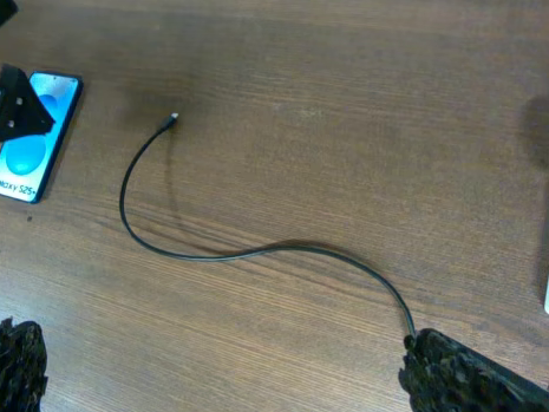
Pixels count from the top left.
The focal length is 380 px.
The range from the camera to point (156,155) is 41cm.
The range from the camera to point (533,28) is 40cm.
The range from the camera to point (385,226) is 37cm.
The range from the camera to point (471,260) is 35cm.
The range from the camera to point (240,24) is 43cm.
